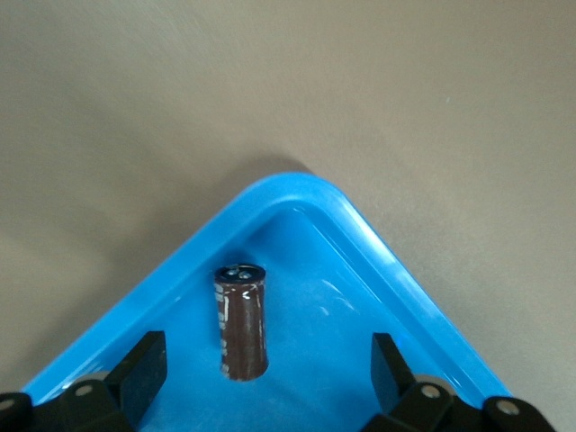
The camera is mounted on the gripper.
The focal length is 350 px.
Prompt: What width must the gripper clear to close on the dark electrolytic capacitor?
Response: Just about 2.4 cm.

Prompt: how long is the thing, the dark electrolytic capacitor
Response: I make the dark electrolytic capacitor about 6.4 cm.

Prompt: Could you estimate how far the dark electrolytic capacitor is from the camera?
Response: Approximately 18.1 cm.

